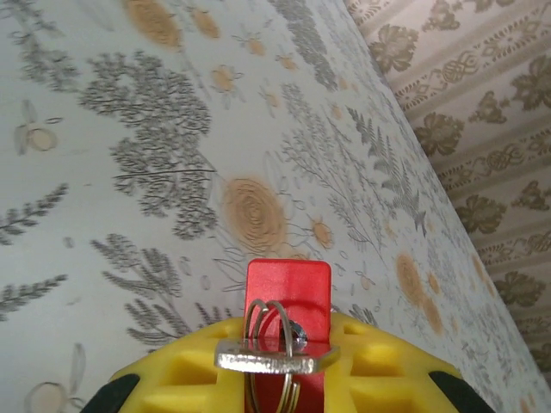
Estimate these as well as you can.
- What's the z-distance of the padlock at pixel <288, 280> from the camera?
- around 0.080 metres
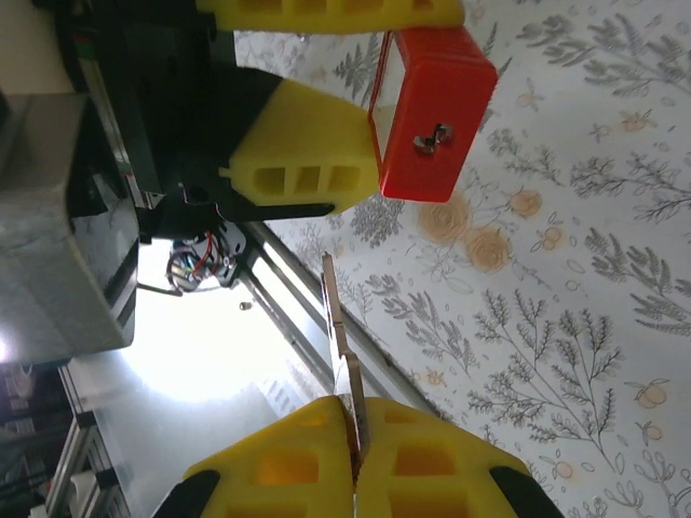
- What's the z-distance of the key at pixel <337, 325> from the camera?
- around 0.088 metres
